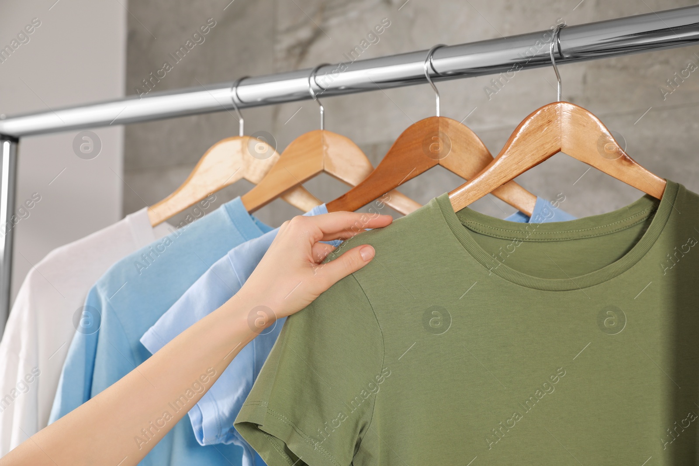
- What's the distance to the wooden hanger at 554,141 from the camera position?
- 80.4 cm.
